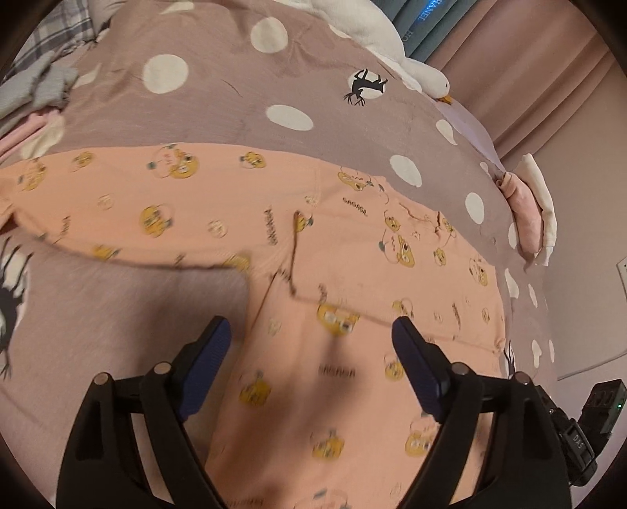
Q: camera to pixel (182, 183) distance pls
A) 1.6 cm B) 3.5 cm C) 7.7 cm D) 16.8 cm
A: D
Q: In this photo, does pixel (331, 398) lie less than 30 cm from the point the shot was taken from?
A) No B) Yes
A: B
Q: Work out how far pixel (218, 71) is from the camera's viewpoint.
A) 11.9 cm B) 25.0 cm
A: B
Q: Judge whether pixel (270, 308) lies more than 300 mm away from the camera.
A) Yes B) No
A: B
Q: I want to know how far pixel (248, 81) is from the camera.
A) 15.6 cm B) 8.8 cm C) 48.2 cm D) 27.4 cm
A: D
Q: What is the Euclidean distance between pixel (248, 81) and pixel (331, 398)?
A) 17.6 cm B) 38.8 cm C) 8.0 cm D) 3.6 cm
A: B
